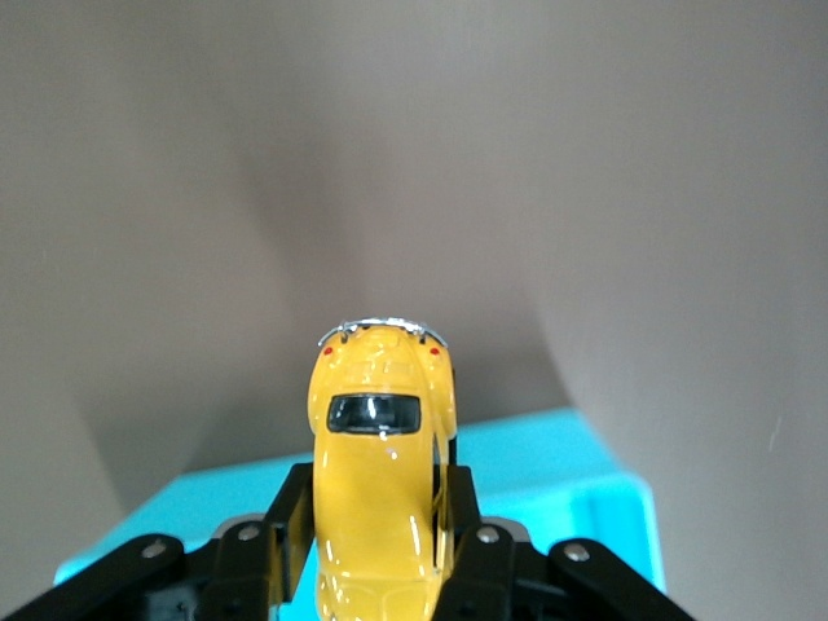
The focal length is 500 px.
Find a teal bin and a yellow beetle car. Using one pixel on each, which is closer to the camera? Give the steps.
Teal bin: pixel (562, 485), depth ≈ 19.7 cm
Yellow beetle car: pixel (381, 395), depth ≈ 14.6 cm
Compare the depths: 14.6 < 19.7
Closer to the camera: yellow beetle car
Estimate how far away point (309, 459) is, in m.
0.351
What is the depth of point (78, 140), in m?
0.315
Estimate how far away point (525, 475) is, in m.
0.241
